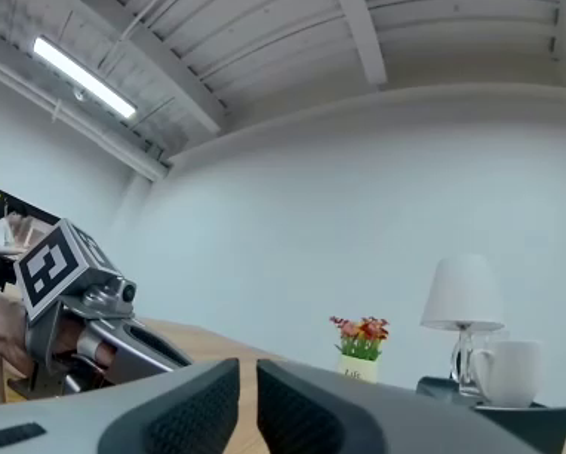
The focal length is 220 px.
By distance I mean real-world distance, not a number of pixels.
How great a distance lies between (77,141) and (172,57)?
1.941 m

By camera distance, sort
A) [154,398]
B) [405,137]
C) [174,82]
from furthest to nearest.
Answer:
[174,82]
[405,137]
[154,398]

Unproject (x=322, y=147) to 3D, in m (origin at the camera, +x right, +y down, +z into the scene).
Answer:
(0.314, -0.618, 1.729)

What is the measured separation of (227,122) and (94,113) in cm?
194.3

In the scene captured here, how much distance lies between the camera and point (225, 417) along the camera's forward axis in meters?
0.077

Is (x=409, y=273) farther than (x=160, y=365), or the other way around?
(x=409, y=273)

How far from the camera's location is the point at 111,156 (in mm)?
2720

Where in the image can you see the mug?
[505, 373]

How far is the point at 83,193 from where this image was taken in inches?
93.44

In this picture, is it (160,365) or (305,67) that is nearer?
(160,365)

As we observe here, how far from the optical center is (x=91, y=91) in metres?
1.567

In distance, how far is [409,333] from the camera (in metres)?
0.996

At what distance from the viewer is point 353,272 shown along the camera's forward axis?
125.6 cm

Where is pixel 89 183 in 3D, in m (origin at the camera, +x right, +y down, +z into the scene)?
(-2.712, -0.707, 2.445)

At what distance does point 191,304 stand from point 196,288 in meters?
0.143

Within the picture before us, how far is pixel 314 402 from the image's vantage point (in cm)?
6.1

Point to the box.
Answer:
(525, 428)

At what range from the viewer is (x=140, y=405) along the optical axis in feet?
0.152

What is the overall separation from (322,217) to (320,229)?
0.277ft
